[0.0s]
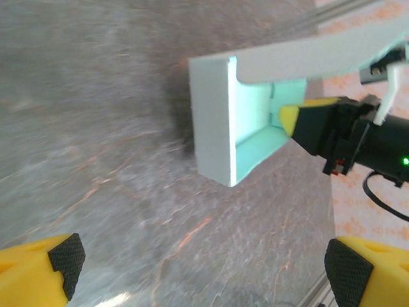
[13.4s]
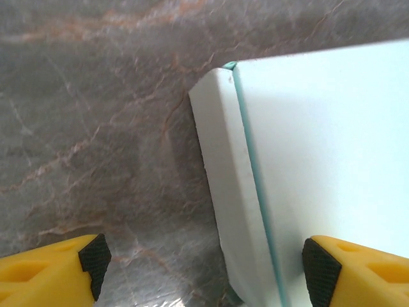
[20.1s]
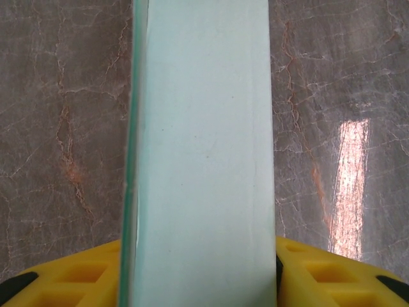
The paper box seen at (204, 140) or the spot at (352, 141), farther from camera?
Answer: The spot at (352, 141)
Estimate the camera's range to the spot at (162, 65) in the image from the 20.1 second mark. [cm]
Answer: 8 centimeters
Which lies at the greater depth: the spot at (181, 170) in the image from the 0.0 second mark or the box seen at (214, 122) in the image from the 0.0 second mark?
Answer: The spot at (181, 170) in the image from the 0.0 second mark
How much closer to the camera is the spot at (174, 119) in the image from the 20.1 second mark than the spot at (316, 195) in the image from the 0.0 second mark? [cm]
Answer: 49 centimeters
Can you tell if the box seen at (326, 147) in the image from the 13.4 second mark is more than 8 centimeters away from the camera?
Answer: Yes
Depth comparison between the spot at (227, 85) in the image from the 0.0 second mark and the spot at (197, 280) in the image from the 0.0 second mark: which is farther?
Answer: The spot at (197, 280) in the image from the 0.0 second mark
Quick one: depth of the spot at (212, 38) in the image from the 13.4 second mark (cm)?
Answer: 13 centimeters
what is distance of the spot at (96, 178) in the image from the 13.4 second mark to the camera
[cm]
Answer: 11 centimeters
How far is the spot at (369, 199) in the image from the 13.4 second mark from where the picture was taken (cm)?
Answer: 11 centimeters
